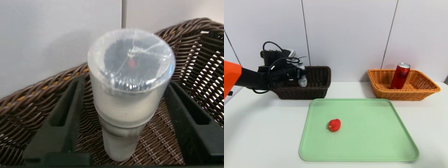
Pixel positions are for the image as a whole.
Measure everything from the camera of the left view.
Q1. Calculate the distance from the point at column 51, row 102 to the white bottle at column 123, row 104.
[A] 54 centimetres
[B] 9 centimetres
[C] 16 centimetres
[D] 30 centimetres
A1. B

Q2. The point at column 108, row 137 vs the white bottle at column 123, row 104: is the first one farther from the camera?
[A] Yes
[B] No
A2. A

Q3. Which is the closer of the two, the point at column 186, row 118 or the point at column 112, row 160?
[A] the point at column 186, row 118
[B] the point at column 112, row 160
A3. A

Q4. how far apart the point at column 108, row 137 and the point at column 209, row 53
[A] 30 centimetres
[B] 16 centimetres
A4. B

Q5. Quick one: depth of the point at column 192, row 105?
[A] 10 centimetres
[B] 6 centimetres
[C] 4 centimetres
A5. A

